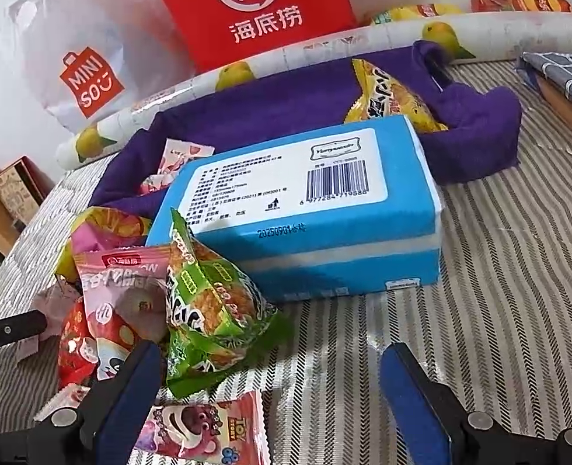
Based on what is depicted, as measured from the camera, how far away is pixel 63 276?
8.34 inches

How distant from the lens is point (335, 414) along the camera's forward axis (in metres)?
0.148

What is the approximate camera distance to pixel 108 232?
0.231 meters

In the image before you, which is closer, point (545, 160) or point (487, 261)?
point (487, 261)

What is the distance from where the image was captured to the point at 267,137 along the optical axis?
35.2cm

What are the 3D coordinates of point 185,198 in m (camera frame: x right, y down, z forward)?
(-0.059, -0.020, 0.207)

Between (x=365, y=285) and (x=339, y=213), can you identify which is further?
(x=365, y=285)

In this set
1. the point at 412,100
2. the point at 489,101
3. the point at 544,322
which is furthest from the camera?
the point at 412,100

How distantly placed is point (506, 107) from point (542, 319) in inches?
5.67

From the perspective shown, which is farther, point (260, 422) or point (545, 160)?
point (545, 160)

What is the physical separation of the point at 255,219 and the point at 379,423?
0.111 meters

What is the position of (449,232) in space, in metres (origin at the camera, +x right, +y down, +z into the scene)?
(0.099, -0.001, 0.203)

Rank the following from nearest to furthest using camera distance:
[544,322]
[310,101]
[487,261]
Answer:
[544,322] < [487,261] < [310,101]

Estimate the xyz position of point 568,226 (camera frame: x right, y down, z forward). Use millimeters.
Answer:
(176, -6, 174)

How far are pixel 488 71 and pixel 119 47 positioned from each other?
0.466 m

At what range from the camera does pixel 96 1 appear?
0.356 m

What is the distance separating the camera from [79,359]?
174 mm

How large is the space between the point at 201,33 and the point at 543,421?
517 millimetres

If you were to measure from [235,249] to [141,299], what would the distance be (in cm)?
5.7

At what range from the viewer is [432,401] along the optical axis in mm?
78

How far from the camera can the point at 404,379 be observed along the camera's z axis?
0.093 meters

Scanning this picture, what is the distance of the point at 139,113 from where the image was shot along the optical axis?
44.2 centimetres
